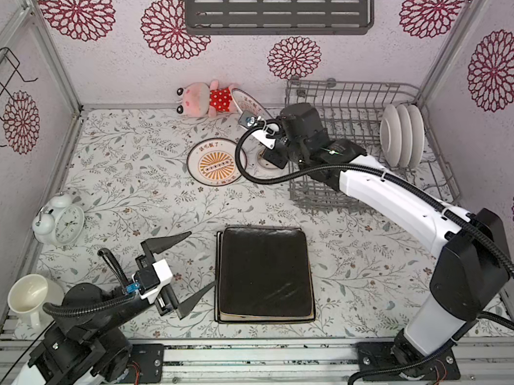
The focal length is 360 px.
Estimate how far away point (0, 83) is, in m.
0.821
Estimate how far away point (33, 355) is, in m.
0.552
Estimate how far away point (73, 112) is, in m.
1.262
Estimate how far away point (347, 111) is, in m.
1.223
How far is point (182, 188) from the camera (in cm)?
103.7
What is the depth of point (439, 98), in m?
1.205
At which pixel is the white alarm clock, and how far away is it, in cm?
(62, 222), 87.2 cm
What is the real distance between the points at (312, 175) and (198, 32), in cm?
62.6
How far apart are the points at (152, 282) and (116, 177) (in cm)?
59.2
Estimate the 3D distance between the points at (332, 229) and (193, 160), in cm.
43.7
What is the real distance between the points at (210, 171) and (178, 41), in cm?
40.3
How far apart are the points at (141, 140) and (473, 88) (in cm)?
98.7
